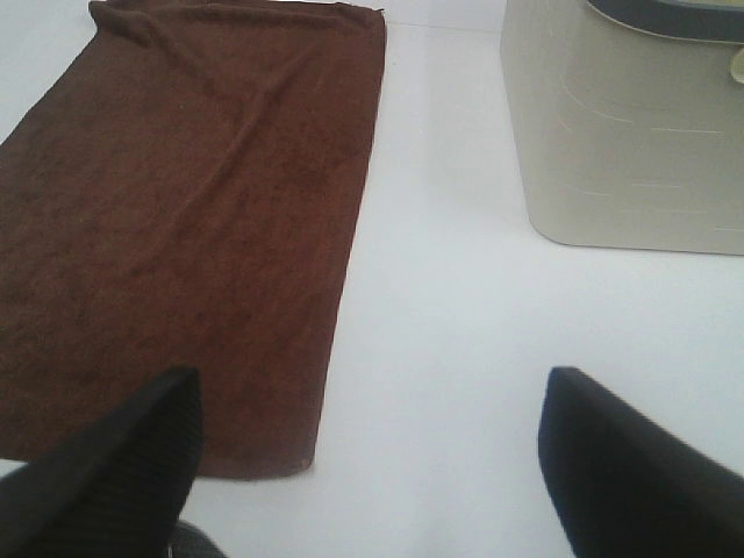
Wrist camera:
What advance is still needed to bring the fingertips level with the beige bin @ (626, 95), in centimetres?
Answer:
25.2 centimetres
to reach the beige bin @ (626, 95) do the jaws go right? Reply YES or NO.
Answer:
YES
